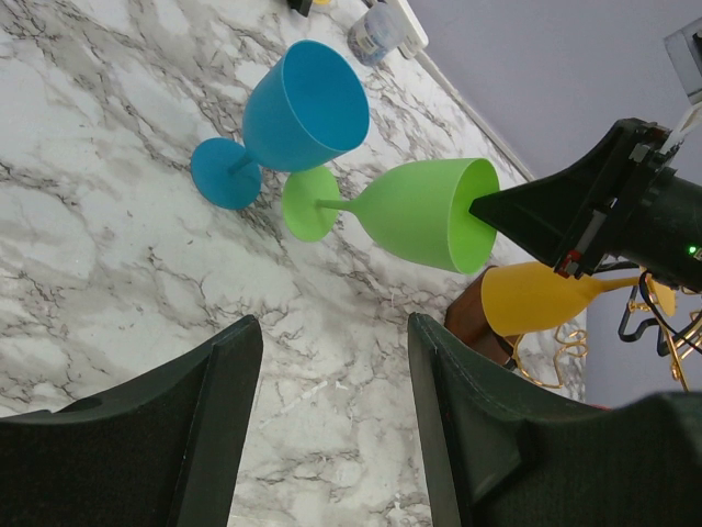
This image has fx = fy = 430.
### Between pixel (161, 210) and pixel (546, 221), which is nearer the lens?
pixel (546, 221)

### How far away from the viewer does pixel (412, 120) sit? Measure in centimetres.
65.6

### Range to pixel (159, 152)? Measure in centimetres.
39.1

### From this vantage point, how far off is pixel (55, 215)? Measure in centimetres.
32.9

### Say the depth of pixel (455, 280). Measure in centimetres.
65.2

